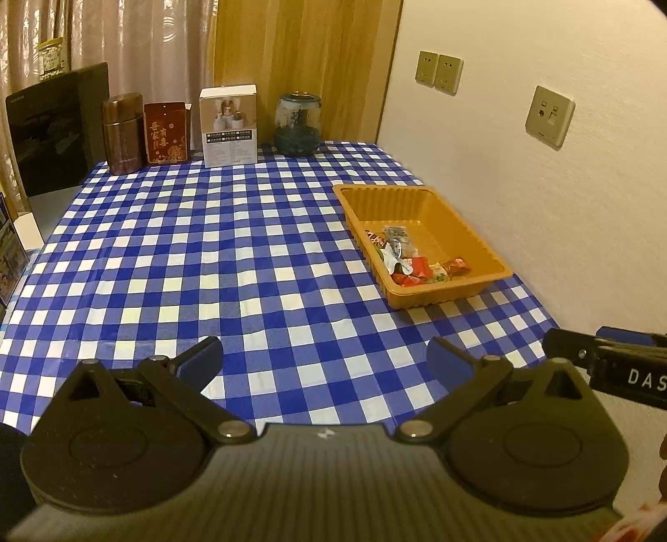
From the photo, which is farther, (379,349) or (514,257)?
(514,257)

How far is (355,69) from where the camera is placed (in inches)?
29.98

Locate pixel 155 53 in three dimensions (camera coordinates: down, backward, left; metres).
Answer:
(-1.053, -1.130, 0.853)

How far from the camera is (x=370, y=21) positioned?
0.670m

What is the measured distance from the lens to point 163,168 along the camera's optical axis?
676mm

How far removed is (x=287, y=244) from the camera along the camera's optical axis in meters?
0.499

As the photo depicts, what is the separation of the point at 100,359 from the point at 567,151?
716mm

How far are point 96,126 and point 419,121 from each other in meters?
0.969

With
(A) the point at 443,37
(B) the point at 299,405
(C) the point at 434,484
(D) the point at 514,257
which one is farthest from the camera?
(A) the point at 443,37

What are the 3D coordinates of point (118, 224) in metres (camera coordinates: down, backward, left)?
(-0.073, -0.487, 0.385)

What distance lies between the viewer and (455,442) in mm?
52

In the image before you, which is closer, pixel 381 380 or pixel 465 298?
pixel 381 380

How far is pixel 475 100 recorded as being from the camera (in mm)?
525

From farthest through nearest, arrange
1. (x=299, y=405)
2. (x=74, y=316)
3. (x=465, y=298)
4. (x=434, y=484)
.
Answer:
(x=465, y=298) → (x=74, y=316) → (x=299, y=405) → (x=434, y=484)

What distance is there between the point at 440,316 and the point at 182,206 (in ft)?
1.629

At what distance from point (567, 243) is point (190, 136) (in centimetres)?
84.9

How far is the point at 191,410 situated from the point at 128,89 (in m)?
1.752

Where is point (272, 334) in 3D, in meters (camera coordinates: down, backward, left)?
(0.085, -0.359, 0.062)

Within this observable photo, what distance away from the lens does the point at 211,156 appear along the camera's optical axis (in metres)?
0.681

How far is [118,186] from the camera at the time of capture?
58.9 cm

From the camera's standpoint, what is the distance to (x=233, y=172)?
2.237ft

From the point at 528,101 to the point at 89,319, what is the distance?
0.763 meters

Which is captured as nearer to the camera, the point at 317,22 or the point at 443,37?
the point at 443,37
